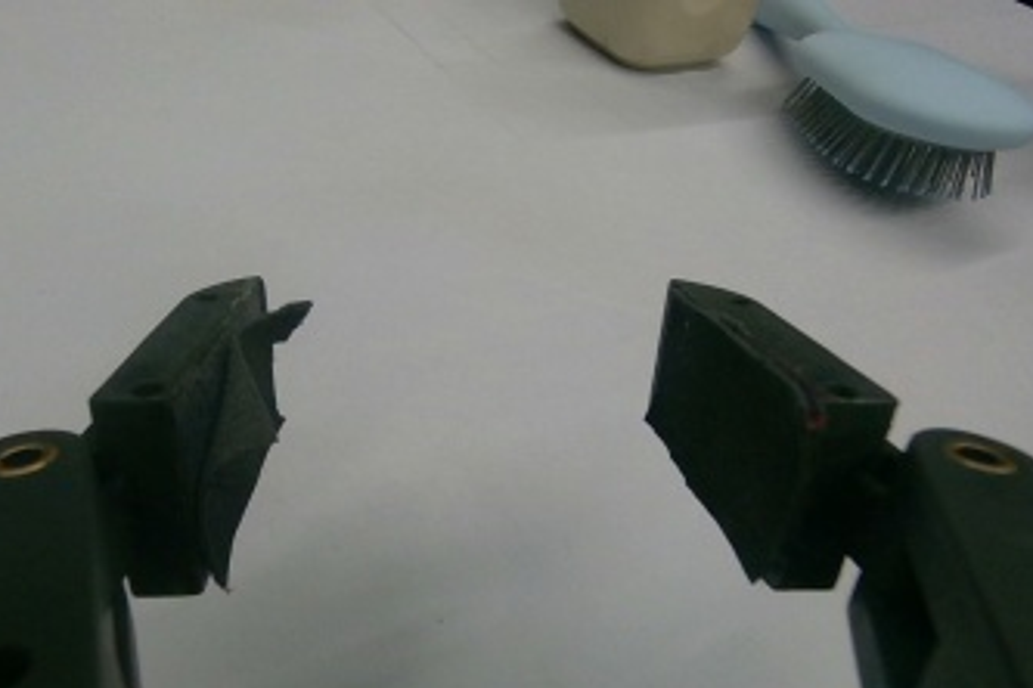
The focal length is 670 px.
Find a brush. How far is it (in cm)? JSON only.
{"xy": [907, 119], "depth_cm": 24.9}
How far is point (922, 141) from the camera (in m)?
0.254
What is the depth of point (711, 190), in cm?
26.4
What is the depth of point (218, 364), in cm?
8.6
